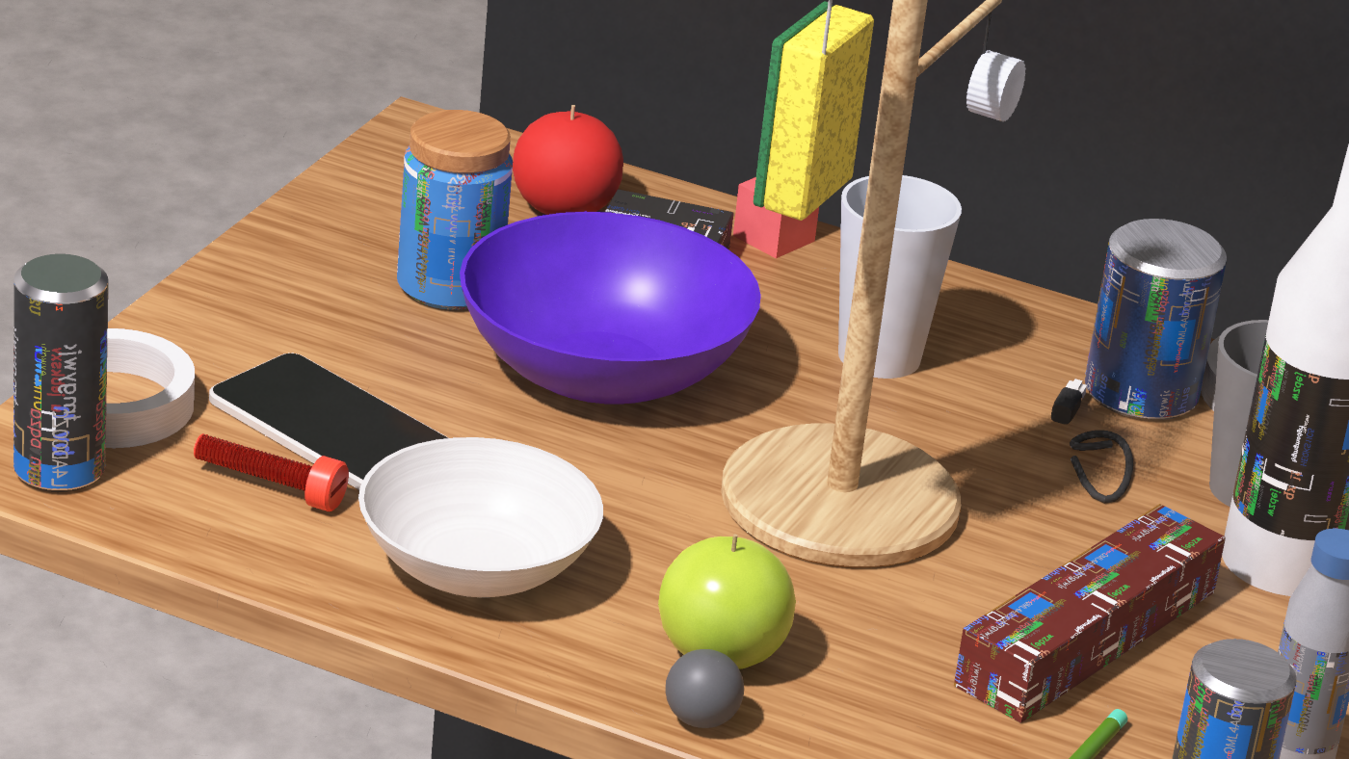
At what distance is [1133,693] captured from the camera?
2025 mm

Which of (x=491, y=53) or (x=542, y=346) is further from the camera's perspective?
(x=491, y=53)

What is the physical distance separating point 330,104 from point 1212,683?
9.300 feet

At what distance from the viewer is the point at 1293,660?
6.373ft

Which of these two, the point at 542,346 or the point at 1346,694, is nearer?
the point at 1346,694

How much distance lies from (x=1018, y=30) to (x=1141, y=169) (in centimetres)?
13.1

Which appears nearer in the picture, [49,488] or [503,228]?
[49,488]

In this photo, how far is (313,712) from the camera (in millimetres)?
3417

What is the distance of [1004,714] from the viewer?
6.548 ft

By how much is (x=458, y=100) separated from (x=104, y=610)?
121.1 centimetres

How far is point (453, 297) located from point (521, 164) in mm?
144

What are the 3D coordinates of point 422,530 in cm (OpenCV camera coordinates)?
(-14.6, 8.7, 208.8)

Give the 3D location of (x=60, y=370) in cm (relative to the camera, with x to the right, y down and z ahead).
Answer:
(-35.0, -0.5, 205.0)

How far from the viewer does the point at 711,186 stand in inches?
105.88

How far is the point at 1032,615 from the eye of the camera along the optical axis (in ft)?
6.592

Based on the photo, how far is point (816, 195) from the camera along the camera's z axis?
1.952 meters

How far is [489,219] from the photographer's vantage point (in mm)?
2292
